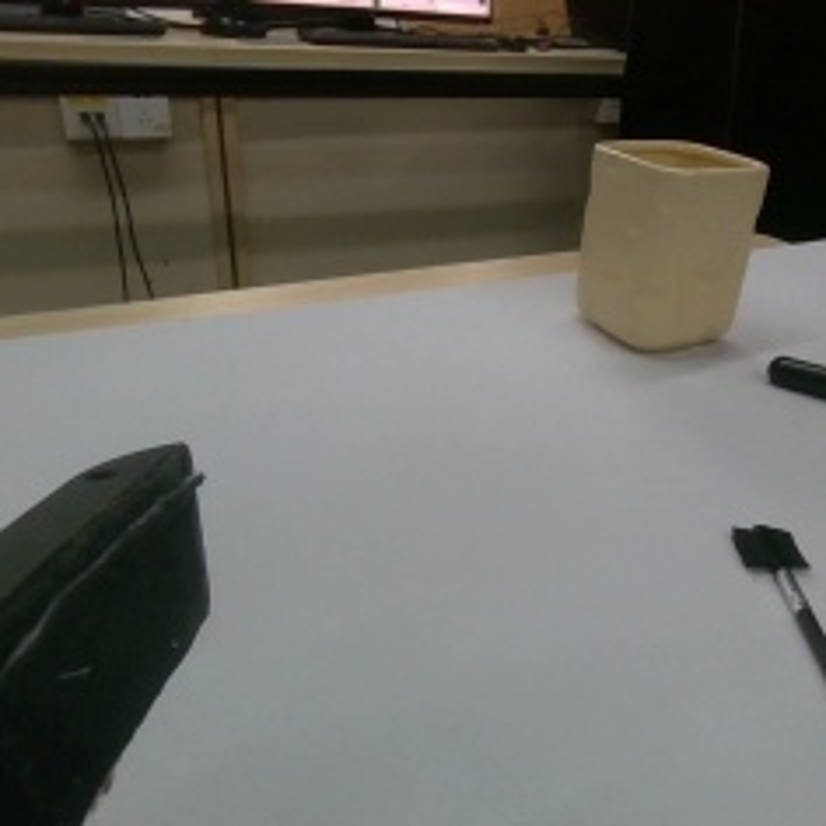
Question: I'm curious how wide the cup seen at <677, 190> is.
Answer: To grasp the cup seen at <677, 190>, the gripper must open about 9.8 cm.

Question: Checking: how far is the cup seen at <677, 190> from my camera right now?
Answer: The cup seen at <677, 190> is at a depth of 40.3 cm.

